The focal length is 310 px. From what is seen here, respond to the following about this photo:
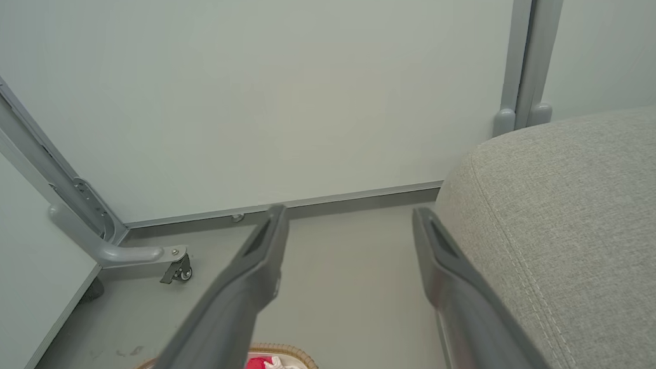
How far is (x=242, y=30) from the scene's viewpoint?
0.535 meters

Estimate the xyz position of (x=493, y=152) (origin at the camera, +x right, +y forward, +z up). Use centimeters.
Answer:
(18.8, 34.6, 3.7)

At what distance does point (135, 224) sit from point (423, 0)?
0.851 meters

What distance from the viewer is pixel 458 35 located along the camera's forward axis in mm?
527

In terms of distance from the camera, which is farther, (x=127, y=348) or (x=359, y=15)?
(x=127, y=348)

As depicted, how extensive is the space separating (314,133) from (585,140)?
45.8 centimetres

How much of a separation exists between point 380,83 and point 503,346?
57.2cm

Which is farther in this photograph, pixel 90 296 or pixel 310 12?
pixel 90 296

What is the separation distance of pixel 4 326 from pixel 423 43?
87.7cm

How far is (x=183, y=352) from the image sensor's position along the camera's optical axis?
6.1cm

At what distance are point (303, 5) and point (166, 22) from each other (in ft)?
0.773

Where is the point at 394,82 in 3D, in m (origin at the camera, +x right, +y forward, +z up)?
(0.124, 0.580, 0.191)

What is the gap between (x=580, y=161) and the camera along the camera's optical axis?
0.276 meters

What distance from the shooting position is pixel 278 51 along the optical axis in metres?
0.555

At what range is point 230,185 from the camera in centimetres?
74.2

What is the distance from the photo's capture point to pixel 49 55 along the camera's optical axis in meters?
0.569

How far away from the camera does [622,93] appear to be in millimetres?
565

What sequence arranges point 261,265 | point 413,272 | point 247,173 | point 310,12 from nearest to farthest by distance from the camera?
point 261,265, point 310,12, point 413,272, point 247,173

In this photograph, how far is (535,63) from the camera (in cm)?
54.6

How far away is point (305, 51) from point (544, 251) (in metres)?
0.478

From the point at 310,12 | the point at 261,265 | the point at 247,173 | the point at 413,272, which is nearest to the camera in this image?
the point at 261,265

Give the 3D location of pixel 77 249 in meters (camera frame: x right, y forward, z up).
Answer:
(-0.546, 0.676, -0.143)

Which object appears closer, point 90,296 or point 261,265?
point 261,265
